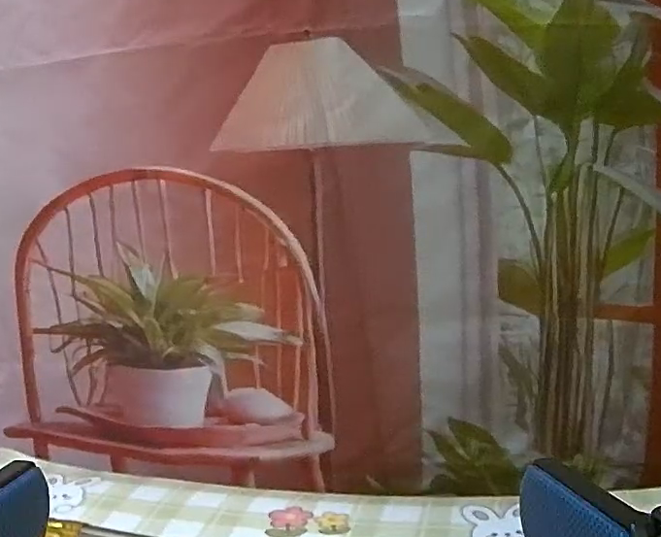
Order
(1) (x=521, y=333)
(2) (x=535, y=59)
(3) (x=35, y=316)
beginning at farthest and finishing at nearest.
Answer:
1. (3) (x=35, y=316)
2. (1) (x=521, y=333)
3. (2) (x=535, y=59)

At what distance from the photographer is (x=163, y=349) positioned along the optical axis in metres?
0.890

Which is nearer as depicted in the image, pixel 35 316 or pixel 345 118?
pixel 345 118

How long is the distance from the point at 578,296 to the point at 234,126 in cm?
43.5

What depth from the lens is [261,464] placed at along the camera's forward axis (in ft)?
2.985

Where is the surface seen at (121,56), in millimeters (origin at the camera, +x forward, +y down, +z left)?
(802, -249, 241)

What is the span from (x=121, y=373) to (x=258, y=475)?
22.1cm

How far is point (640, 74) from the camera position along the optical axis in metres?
0.731

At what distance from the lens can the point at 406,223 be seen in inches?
31.93

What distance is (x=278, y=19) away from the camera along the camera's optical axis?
2.526 feet

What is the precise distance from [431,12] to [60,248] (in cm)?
52.8

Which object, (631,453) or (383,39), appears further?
(631,453)

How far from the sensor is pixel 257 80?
2.591ft

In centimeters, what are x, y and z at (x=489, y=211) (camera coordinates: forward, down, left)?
(79.4, -6.4, -17.7)

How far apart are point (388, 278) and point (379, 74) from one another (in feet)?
0.753

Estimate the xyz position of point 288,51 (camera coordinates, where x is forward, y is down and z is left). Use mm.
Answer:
(778, -239, 44)

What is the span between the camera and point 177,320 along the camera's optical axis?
2.877 feet

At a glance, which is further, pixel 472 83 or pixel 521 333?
pixel 521 333

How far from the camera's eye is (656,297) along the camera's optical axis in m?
0.785

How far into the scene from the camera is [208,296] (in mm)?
864

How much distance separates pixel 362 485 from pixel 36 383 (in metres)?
0.461

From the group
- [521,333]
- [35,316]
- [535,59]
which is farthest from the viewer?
[35,316]

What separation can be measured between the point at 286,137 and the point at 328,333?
23.4 cm
